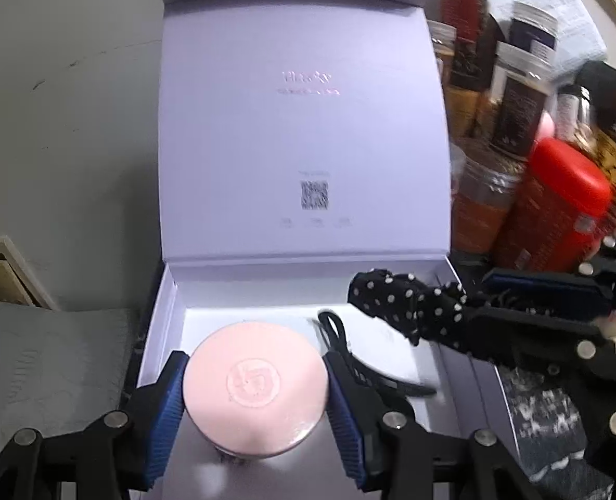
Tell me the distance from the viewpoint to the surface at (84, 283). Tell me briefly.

555 millimeters, roughly.

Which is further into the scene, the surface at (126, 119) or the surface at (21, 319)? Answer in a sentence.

My answer is the surface at (21, 319).

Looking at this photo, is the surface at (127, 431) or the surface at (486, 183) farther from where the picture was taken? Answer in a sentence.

That would be the surface at (486, 183).

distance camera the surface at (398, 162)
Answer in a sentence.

The camera is 229 millimeters from the surface at (398, 162).

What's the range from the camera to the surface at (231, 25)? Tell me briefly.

Roughly 200 millimeters from the viewpoint.

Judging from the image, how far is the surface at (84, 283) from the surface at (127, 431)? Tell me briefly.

About 652 millimeters, straight-line.

